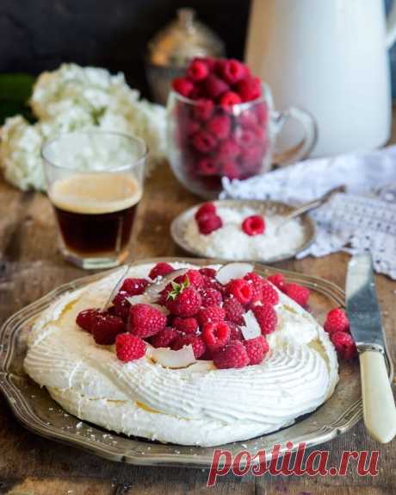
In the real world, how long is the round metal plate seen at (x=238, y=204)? 4.4 inches
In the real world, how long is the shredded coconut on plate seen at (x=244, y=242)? 3.5 inches
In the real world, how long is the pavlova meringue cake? 7.1 inches
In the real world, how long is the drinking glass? 4.0 inches
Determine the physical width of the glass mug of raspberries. 4.6 inches
